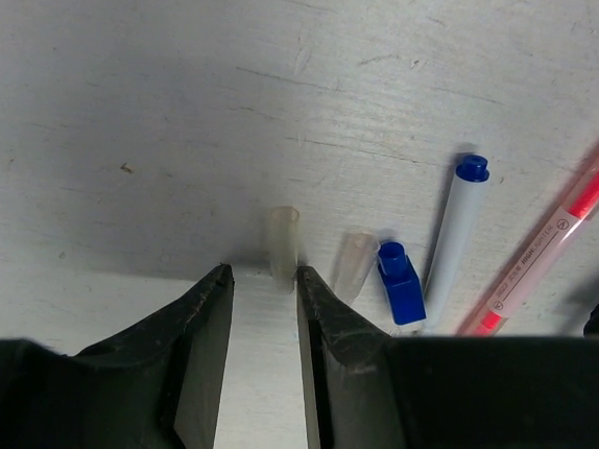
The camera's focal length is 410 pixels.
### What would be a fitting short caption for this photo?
Gripper reaching for a translucent cap

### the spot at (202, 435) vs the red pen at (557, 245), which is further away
the red pen at (557, 245)

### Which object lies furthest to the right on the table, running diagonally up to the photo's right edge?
A red or pink pen

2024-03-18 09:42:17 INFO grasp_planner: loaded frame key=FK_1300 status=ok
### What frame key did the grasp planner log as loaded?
The grasp planner logged the frame key FK_1300.

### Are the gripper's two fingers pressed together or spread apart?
Spread apart

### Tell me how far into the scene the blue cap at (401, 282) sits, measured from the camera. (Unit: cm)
roughly 14 centimeters

